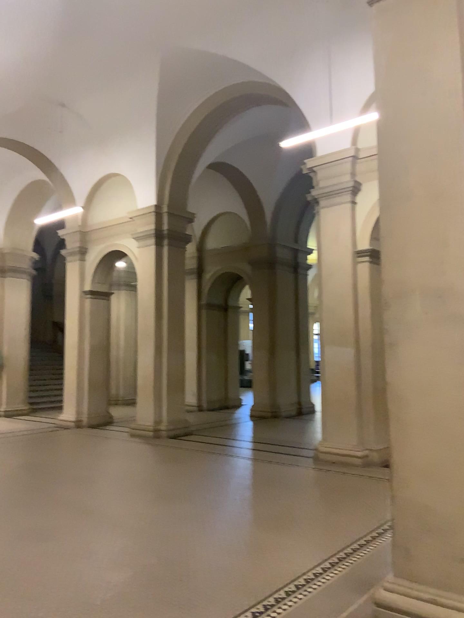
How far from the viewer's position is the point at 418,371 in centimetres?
306

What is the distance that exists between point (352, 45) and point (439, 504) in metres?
2.95

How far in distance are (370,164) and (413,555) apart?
2.41 metres

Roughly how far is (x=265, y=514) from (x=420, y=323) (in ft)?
9.28

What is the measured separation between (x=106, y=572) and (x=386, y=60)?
13.4 feet

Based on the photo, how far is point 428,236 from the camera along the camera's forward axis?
3.08 meters

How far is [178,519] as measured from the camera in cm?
488

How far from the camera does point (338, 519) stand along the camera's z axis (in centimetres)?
483

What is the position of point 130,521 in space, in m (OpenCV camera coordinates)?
(-0.94, 2.05, 4.81)

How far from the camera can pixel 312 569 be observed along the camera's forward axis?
3.80 meters

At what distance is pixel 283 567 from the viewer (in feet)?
12.6

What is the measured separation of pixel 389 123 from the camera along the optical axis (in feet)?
10.8

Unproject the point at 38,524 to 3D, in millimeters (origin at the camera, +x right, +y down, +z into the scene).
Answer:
(-1791, 2065, 4789)

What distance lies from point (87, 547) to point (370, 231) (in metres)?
3.37

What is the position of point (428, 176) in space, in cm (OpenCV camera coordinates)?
(119, -76, 310)

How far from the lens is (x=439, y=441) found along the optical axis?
294cm

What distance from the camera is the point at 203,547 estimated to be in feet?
13.9
